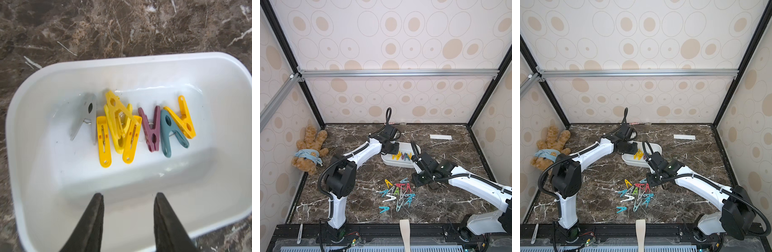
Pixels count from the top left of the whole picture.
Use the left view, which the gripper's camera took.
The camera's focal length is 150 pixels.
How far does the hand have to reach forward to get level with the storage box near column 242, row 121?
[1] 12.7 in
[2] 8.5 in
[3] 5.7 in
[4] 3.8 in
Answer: [4] 3.8 in
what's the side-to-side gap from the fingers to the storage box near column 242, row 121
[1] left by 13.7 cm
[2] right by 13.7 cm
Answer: [2] right by 13.7 cm
